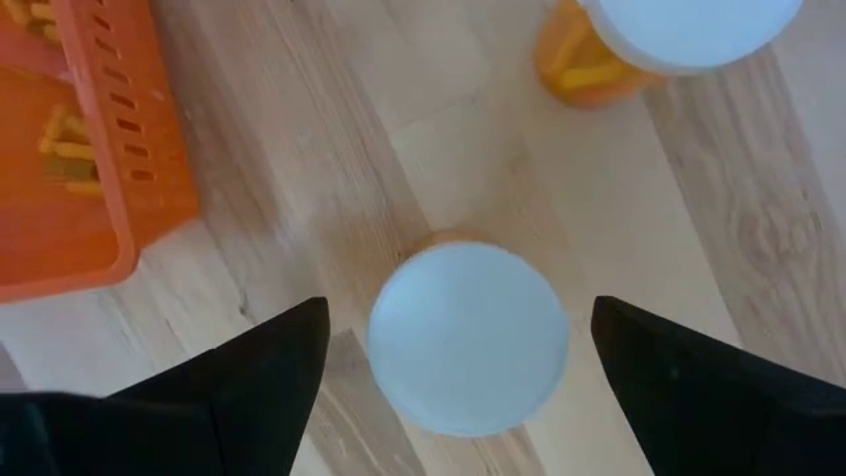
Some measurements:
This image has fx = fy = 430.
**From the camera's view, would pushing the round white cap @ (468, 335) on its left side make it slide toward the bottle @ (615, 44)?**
yes

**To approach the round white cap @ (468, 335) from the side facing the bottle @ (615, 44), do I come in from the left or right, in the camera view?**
right

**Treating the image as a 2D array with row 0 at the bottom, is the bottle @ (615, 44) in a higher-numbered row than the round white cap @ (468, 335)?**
yes

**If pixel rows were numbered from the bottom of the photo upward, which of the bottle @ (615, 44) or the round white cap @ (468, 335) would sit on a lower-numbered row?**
the round white cap

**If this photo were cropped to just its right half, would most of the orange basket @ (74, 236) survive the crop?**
no

